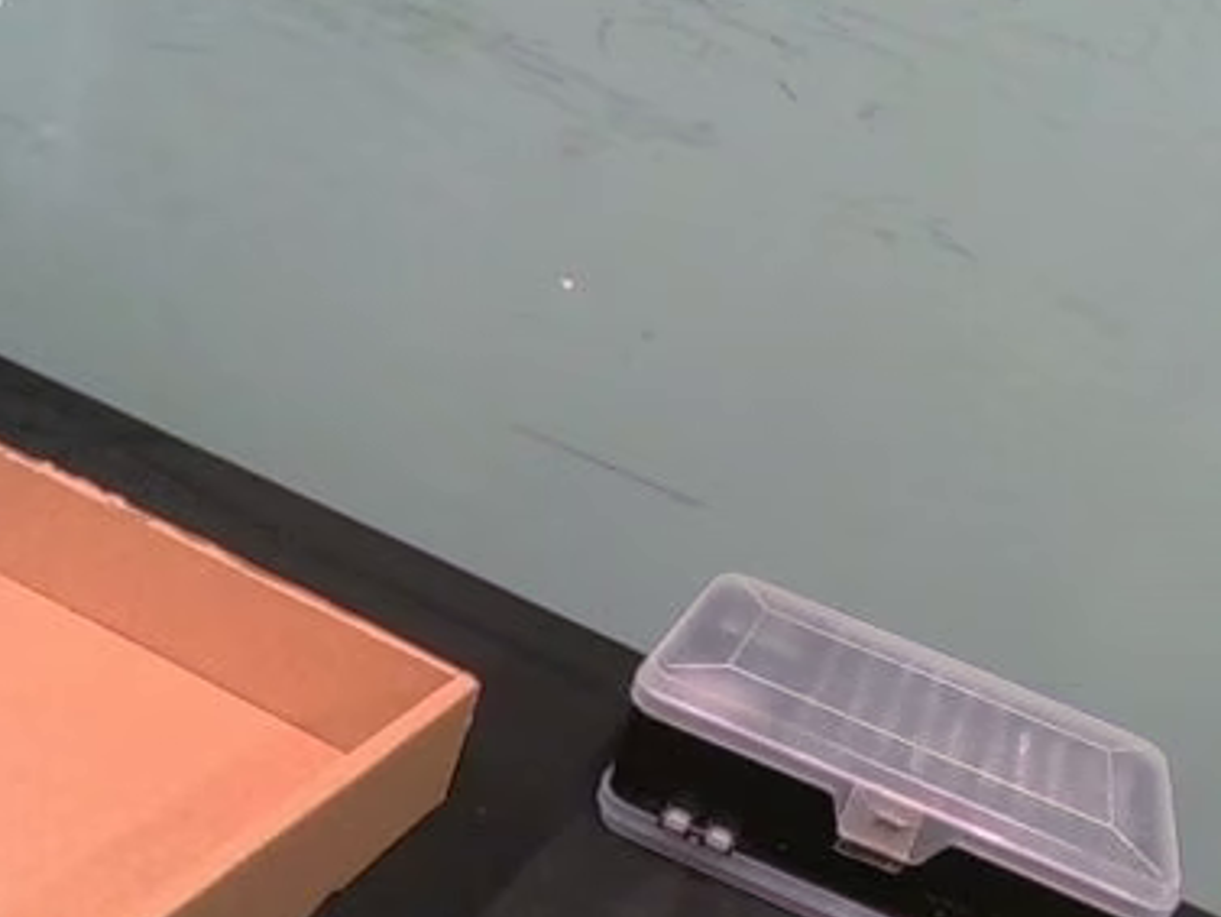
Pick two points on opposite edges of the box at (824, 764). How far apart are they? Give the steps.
Real size ≈ 15.1 cm
Opposite edges: (636, 684), (1172, 912)
Apparent size = √((1172 - 636)² + (912 - 684)²) = 582 px
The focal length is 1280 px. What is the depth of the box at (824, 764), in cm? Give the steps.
Distance = focal length · real size / apparent size = 1280 · 15.1 / 582 = 33.2 cm
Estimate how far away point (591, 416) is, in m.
0.725
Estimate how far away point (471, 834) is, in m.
0.341
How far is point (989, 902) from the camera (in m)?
0.342
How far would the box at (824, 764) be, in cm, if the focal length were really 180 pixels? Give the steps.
Distance = focal length · real size / apparent size = 180 · 15.1 / 582 = 4.7 cm
